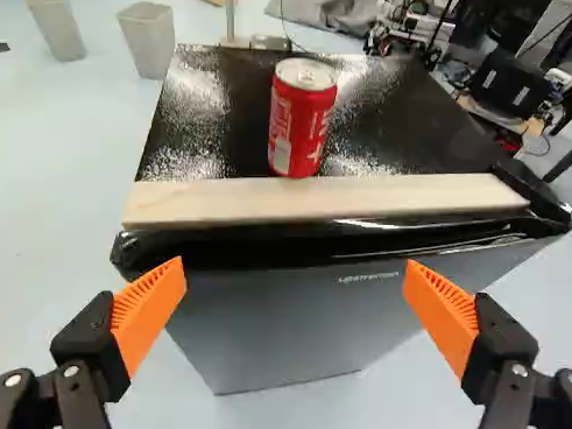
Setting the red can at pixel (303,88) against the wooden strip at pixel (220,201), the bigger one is the wooden strip.
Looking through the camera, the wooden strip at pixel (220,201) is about 27.3 cm away.
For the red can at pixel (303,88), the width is 5.4 cm.
